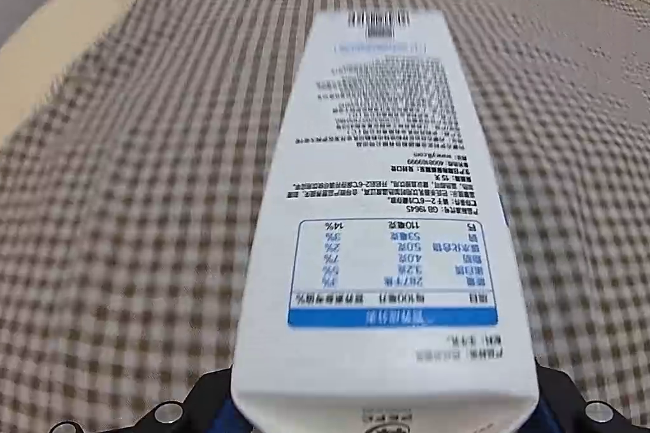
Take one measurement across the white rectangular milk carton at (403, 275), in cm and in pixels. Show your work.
Real span ≈ 7.0 cm
Edge pixels: (242, 305), (513, 255)
Apparent span = √((513 − 242)² + (305 − 255)²) = 276 px
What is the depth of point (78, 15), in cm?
33.9
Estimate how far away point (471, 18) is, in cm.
37.9
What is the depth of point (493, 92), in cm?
29.4
